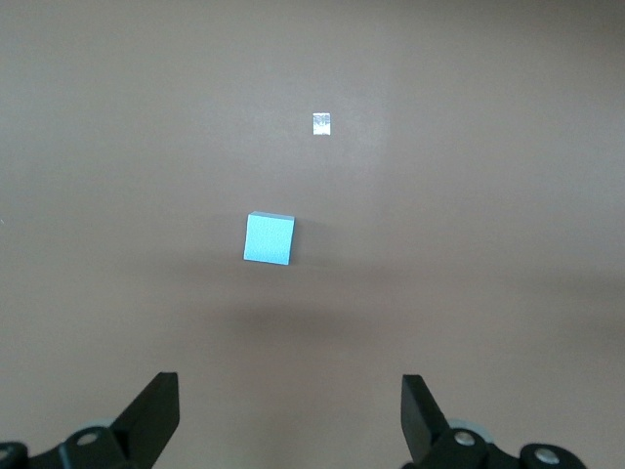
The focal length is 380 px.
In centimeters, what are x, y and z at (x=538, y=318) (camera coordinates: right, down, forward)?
(35.2, 12.5, 59.3)

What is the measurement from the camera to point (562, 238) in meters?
0.574

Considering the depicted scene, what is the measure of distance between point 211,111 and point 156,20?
5.44 inches

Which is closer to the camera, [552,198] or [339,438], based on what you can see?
[552,198]

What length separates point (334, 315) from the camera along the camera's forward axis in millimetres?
583

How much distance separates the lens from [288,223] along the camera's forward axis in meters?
0.504

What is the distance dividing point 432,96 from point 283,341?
42.3 cm

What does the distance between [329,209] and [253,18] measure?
0.923ft

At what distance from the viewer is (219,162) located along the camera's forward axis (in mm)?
541

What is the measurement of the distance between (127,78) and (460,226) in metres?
0.520

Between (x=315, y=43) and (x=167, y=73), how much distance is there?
20.9 centimetres

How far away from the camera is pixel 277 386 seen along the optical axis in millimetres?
599

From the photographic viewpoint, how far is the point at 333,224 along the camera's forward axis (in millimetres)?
560

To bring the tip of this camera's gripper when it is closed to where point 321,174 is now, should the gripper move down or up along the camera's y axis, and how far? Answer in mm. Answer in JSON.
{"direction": "up", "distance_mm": 155}

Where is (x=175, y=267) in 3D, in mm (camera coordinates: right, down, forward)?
(-209, 42, 563)

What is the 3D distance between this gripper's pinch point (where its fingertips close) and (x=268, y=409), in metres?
0.494

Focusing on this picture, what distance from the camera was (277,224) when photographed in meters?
0.503

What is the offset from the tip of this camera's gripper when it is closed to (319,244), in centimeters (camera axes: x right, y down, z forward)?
(1.7, -5.3, 40.0)

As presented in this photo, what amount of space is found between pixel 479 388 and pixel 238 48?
632 millimetres

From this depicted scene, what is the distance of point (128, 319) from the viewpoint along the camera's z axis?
57.4cm

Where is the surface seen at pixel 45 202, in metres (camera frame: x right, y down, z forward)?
(-0.390, -0.052, 0.542)

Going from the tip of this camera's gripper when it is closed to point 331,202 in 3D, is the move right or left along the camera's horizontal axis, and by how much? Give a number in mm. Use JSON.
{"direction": "right", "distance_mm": 34}

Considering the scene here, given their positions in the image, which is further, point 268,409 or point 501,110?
point 268,409

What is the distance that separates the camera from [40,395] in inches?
23.20
